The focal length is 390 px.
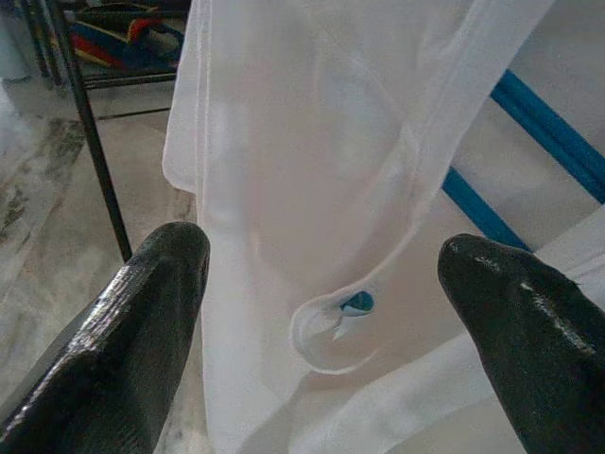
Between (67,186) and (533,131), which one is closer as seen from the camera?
(533,131)

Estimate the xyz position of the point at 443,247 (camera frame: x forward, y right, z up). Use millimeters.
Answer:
(100, 36, -5)

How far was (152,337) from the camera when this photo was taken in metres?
0.067

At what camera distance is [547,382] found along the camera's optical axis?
0.216 feet

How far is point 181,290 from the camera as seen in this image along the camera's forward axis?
0.077 m

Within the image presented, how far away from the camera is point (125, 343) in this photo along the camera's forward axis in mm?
59

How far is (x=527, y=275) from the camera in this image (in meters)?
0.072

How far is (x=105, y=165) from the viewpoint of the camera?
0.582 meters

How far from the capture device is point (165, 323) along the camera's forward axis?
2.82 inches

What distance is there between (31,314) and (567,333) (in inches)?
35.11

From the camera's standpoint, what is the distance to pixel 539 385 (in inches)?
2.67

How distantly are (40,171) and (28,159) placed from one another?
1.90 inches

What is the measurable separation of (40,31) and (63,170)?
38.2cm

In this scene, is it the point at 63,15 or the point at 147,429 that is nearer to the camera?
the point at 147,429

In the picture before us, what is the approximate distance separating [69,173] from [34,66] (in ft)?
1.262

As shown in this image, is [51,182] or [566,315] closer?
[566,315]

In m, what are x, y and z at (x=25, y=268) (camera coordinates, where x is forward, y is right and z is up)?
(0.788, -0.572, -0.085)
